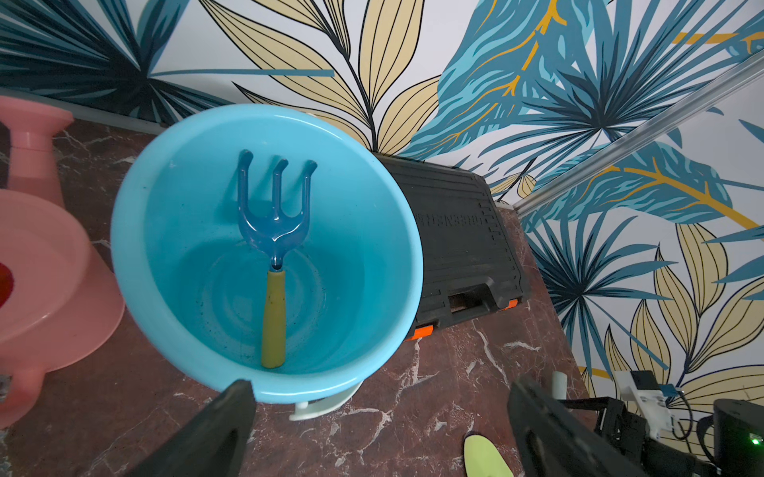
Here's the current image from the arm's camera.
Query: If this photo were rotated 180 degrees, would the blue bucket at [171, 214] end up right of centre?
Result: Yes
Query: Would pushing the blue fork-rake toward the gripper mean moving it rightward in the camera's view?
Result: Yes
